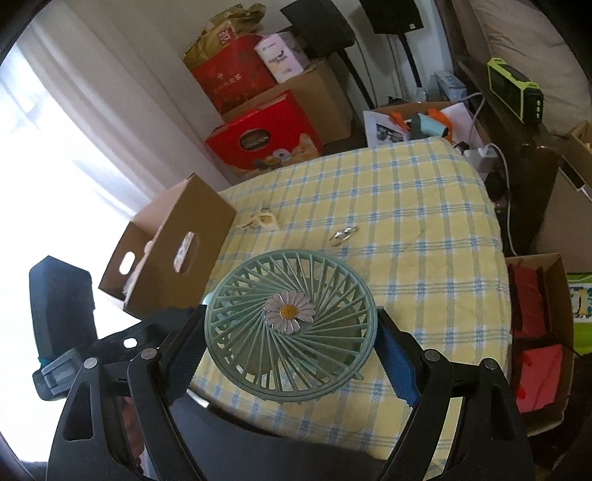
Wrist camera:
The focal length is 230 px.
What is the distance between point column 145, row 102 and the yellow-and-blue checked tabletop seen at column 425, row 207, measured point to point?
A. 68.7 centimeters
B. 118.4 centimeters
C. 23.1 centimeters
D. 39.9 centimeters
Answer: A
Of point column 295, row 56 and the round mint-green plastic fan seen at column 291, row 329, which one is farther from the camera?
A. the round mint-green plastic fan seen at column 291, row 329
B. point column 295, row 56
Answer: B
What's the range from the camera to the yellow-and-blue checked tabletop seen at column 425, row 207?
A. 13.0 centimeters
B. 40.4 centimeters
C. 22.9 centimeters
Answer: C
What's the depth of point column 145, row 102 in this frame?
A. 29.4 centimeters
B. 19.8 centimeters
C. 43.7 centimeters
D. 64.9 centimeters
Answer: C
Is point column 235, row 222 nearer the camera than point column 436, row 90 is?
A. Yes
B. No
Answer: A
